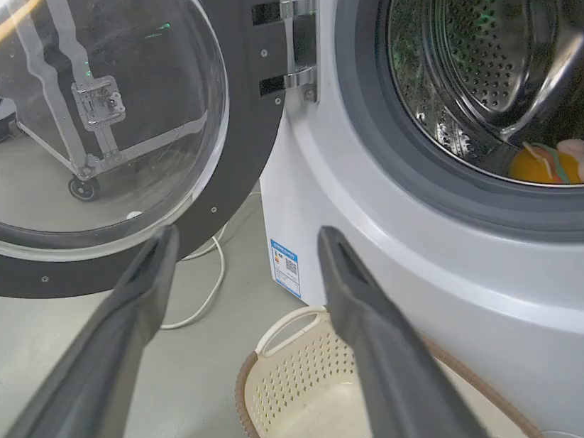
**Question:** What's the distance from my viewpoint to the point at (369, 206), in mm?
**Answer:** 461

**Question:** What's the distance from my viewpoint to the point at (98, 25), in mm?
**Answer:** 258

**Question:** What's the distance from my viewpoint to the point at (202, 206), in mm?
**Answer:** 406

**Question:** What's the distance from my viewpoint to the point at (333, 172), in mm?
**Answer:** 478

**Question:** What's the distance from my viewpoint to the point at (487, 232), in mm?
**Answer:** 368

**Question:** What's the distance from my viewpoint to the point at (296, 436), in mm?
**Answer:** 499

